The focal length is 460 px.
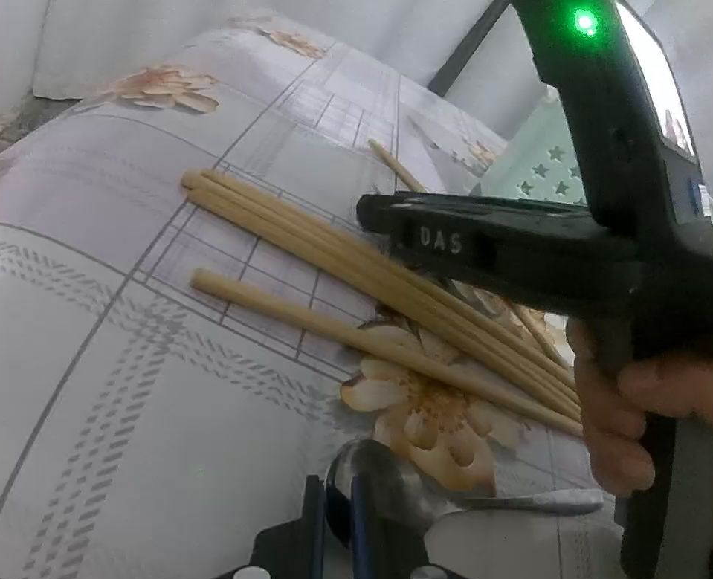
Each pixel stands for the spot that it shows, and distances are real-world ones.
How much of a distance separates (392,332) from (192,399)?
0.09 m

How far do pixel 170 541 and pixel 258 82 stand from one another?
0.31m

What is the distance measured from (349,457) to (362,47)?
3.176 feet

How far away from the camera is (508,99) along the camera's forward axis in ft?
3.20

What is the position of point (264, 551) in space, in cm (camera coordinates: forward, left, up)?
(8.0, 1.9, -5.2)

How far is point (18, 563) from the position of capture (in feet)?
0.21

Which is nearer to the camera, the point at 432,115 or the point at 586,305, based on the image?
the point at 586,305

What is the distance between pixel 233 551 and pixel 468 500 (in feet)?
0.29

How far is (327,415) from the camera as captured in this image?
0.14 m

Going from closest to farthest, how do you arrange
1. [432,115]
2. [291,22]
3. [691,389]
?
[691,389] < [432,115] < [291,22]

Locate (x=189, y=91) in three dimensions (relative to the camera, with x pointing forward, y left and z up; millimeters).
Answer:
(251, 99, 127)

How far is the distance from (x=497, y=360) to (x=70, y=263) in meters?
0.18

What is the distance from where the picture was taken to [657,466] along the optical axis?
0.12 m

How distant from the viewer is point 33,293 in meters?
0.11

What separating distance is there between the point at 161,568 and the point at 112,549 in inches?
0.49

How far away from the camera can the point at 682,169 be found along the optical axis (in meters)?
0.09

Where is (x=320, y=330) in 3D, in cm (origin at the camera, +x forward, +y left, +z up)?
(16.7, 1.3, -1.5)

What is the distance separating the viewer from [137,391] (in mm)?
112

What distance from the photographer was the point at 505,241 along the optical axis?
0.11 metres

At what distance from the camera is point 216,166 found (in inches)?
8.13

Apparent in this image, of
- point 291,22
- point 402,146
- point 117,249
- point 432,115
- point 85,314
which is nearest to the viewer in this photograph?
point 85,314

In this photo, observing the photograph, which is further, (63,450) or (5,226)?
(5,226)

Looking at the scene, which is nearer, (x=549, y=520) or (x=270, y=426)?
(x=270, y=426)
